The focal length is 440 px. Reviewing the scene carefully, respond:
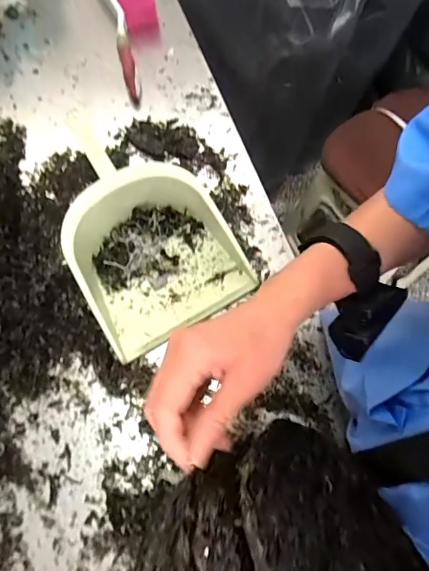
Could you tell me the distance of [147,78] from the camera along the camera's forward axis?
0.76 meters

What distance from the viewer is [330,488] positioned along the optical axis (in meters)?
0.33

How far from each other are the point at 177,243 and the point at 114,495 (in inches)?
13.62

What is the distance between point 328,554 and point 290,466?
5.5 centimetres

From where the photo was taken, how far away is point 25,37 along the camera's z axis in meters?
0.81

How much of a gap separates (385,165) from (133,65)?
514 millimetres

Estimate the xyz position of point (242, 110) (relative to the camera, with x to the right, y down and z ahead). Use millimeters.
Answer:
(69, -428, 1058)

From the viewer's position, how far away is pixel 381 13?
90.2 cm

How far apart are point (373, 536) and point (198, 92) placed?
680mm

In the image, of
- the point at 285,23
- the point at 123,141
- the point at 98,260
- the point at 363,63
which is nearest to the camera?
the point at 98,260

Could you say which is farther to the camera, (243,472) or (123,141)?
(123,141)

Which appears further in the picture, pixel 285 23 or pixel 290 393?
pixel 285 23

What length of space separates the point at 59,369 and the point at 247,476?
1.378 ft

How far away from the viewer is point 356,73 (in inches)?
40.98

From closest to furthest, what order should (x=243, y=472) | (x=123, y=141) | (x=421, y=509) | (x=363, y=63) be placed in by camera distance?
(x=243, y=472) < (x=421, y=509) < (x=123, y=141) < (x=363, y=63)

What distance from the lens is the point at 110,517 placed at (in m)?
0.55

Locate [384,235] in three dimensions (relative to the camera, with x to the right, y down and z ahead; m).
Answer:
(0.128, -0.038, 0.331)

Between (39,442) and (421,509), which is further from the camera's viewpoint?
(39,442)

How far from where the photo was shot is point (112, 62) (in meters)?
0.77

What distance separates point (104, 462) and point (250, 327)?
1.265 ft

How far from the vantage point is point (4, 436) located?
0.58 meters

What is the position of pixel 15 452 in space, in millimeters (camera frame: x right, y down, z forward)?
(-260, 218, 576)

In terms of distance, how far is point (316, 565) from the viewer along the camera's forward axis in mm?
260
